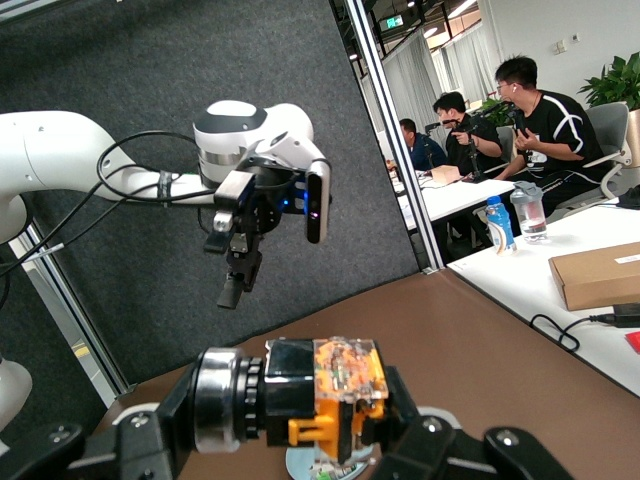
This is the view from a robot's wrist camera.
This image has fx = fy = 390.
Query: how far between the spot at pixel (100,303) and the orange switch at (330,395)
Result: 145.3 cm.
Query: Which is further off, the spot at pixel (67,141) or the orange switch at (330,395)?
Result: The spot at pixel (67,141).
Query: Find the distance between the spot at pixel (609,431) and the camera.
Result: 58.3 cm.
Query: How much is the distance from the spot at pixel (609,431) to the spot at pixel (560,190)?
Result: 237.3 cm.
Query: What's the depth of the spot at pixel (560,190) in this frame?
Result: 256.0 cm.
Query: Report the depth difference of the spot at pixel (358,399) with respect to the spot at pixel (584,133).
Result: -220.0 cm.
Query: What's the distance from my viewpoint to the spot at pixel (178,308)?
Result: 137.1 cm.
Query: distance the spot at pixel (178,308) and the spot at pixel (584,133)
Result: 247.5 cm.
